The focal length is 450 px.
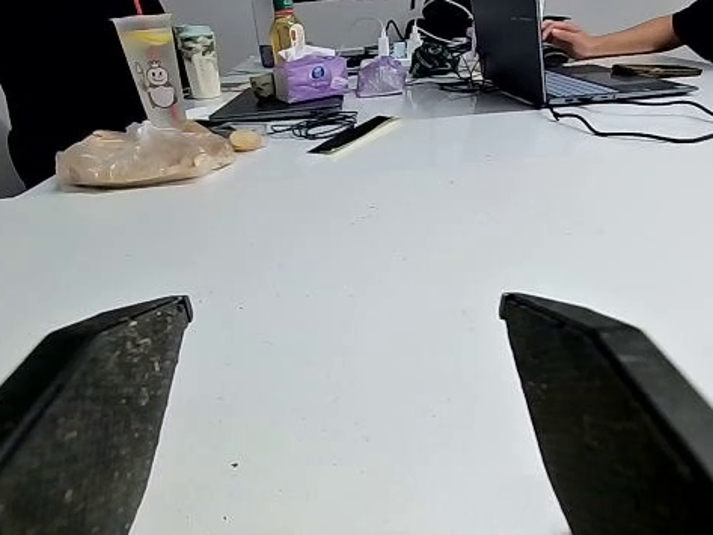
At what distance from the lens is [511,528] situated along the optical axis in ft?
0.55

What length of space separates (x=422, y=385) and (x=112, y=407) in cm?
18.2

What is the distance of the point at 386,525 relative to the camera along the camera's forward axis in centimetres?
16.8

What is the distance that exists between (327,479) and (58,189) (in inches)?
21.31

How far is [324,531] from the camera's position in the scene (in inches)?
6.55

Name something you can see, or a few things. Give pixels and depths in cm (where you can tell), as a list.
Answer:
- laptop (507,0)
- cup (146,67): 64.9 cm

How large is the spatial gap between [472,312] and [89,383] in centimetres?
24.6

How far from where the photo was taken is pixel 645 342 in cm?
6.8

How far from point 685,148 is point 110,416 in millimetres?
629

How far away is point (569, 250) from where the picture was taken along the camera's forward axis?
13.52 inches

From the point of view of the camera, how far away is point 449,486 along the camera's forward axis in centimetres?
18.3

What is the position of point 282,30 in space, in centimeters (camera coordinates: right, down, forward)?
(-14.7, -46.9, 90.9)

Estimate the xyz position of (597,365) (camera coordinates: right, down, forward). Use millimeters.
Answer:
(34, 14, 67)

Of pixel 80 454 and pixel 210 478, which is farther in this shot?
pixel 210 478

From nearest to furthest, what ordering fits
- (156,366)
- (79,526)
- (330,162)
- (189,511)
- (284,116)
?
(79,526) < (156,366) < (189,511) < (330,162) < (284,116)

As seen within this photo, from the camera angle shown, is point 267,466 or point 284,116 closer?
point 267,466

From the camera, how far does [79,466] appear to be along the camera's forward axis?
59 millimetres

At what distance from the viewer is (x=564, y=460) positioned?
76 millimetres
